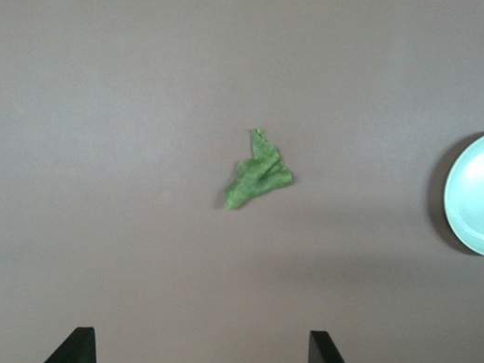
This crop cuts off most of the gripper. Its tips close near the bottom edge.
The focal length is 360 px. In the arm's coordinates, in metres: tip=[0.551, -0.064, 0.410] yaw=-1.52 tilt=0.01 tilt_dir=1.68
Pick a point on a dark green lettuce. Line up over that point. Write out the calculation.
Dark green lettuce: at (257, 173)
Going straight down, the gripper lands at: (222, 227)
Offset right in the image ≈ 0.054 m
Offset up in the image ≈ 0.085 m
Image right, in the arm's axes = (cos(yaw), sin(yaw)) = (cos(-1.52), sin(-1.52)) = (0.051, -0.999)
Image up, in the arm's axes = (-sin(yaw), cos(yaw)) = (0.999, 0.051)
Move = offset right × image right + offset up × image up = 0.054 × (0.051, -0.999) + 0.085 × (0.999, 0.051) = (0.088, -0.050) m
Goal = tip + move = (0.551, -0.064) + (0.088, -0.050) = (0.639, -0.114) m
Distance to move = √(0.088² + (-0.050)²) = 0.101 m
Lined up to begin with (within 0.02 m)? 0.101 ≥ 0.02, so no
